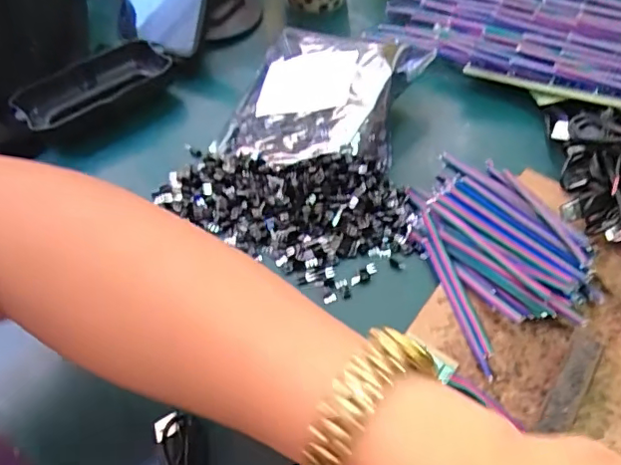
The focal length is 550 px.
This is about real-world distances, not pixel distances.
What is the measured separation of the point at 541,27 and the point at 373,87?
0.554 ft

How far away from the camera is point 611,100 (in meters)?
0.382

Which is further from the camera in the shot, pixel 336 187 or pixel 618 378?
pixel 336 187

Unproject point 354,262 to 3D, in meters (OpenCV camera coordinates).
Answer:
(0.029, 0.019, 0.347)

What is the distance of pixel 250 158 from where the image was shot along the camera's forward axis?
37.4 cm

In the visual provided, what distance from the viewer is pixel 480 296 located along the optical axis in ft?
1.033

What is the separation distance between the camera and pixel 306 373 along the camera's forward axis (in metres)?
0.185

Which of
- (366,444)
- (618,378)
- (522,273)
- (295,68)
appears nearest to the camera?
(366,444)

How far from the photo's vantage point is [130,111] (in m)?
0.427

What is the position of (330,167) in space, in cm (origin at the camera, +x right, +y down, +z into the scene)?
(1.4, -4.2, 36.8)

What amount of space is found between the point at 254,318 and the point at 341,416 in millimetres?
46

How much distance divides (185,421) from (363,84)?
234 millimetres

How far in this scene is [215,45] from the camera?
1.607 ft

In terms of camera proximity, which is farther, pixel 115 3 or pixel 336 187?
pixel 115 3

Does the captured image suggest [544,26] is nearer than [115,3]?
Yes

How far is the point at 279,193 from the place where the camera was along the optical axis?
36.4 cm

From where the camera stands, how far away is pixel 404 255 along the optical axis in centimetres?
34.8

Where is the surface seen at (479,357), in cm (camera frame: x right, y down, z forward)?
(9.4, 6.9, 29.5)

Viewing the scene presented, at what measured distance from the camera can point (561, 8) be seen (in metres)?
0.439

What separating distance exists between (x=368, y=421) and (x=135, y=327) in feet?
0.302

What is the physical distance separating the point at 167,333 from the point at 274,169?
0.596 feet

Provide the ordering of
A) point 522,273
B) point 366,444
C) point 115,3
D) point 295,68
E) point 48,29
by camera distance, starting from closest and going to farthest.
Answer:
point 366,444 → point 522,273 → point 295,68 → point 48,29 → point 115,3

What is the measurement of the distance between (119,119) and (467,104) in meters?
0.267
